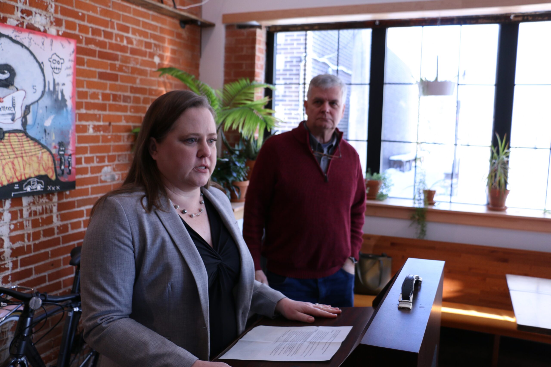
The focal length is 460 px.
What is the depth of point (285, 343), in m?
1.218
